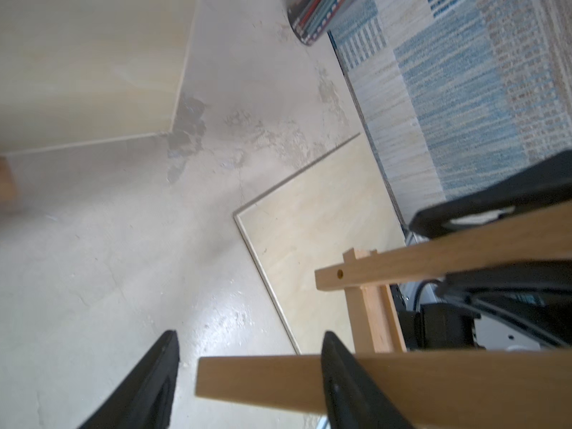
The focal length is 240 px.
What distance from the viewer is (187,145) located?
0.879 feet

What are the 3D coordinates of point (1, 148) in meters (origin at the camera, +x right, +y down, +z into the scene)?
(-0.166, -0.036, 0.116)

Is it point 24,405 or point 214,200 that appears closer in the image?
point 24,405

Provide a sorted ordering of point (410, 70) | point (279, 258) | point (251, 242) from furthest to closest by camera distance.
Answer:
point (410, 70), point (279, 258), point (251, 242)

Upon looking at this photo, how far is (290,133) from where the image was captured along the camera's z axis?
0.406m

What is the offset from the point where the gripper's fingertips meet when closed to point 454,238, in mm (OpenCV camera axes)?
(108, -36, 58)

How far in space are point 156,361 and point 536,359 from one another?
0.358 feet

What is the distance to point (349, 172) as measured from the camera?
0.519 m

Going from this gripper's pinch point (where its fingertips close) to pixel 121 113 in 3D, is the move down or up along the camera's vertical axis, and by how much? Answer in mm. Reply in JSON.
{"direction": "up", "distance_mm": 115}

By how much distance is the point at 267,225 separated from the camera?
1.093ft

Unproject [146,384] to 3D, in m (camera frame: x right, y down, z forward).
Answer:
(-0.040, 0.045, 0.064)

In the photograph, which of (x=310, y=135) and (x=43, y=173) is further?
(x=310, y=135)

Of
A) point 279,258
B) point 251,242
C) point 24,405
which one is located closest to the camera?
point 24,405

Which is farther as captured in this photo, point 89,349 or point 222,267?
point 222,267

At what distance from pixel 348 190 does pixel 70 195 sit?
0.443m

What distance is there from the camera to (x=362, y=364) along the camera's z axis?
0.098 metres

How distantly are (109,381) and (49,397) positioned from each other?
0.128 feet

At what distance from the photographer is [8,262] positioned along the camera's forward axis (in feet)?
0.491

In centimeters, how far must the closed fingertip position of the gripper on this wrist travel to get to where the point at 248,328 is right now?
21.1

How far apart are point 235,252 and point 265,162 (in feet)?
0.444

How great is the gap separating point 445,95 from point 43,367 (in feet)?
2.479

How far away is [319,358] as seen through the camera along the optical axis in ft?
0.387

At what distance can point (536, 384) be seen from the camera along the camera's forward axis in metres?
0.075

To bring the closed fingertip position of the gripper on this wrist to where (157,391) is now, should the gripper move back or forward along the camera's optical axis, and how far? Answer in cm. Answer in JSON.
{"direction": "back", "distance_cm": 2.4}

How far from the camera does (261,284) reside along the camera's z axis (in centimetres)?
31.2

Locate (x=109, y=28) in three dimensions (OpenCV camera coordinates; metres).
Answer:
(-0.091, -0.091, 0.110)

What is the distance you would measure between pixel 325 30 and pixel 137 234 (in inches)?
20.10
